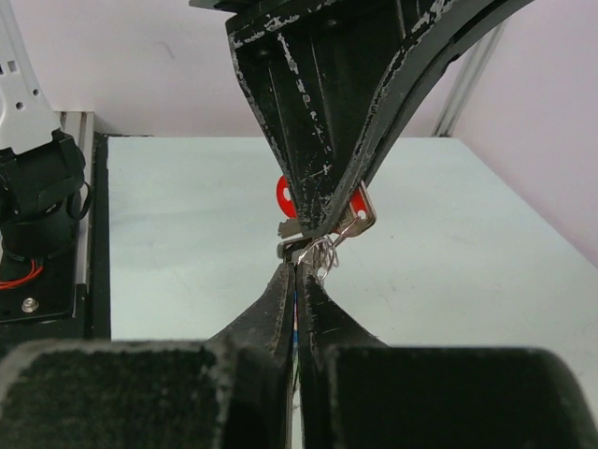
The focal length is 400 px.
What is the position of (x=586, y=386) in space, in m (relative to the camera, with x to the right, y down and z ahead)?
(0.332, 0.187, 0.460)

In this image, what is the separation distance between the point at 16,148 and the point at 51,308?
6.21 inches

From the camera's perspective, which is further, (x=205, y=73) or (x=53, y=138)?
(x=205, y=73)

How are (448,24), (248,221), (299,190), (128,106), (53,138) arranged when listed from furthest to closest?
(128,106) > (248,221) > (53,138) > (299,190) > (448,24)

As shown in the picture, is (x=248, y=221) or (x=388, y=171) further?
(x=388, y=171)

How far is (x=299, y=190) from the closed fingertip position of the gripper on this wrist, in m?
0.03

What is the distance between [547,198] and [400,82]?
72.6 cm

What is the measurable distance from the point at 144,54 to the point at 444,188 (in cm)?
55.4

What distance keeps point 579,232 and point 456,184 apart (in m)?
0.21

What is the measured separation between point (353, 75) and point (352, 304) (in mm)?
381

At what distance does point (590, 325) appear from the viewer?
535mm

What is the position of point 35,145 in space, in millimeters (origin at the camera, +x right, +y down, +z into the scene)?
(-224, -67, 338)

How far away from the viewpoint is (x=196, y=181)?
1.953 ft

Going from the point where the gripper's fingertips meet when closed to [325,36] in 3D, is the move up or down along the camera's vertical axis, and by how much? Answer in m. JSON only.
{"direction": "up", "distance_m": 0.079}

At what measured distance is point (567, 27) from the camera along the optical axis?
66.1 cm

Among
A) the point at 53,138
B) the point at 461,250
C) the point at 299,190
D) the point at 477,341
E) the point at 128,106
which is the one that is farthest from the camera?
the point at 128,106

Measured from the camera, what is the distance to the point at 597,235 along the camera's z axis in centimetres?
64.2

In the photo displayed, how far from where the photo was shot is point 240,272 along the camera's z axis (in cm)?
48.2

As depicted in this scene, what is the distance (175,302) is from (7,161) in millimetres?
203

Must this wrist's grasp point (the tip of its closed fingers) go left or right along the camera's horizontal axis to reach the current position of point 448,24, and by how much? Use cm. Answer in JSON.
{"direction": "right", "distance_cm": 4.2}

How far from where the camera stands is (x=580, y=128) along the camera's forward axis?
65.4cm

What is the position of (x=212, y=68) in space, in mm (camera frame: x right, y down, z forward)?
(-148, -265, 685)

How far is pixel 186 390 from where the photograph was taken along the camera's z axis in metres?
0.03

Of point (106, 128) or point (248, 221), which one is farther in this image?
point (106, 128)

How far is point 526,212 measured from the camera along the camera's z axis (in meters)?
0.72

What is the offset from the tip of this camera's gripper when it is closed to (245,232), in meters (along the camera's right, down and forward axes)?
(-0.070, -0.007, 0.385)

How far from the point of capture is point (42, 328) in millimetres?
378
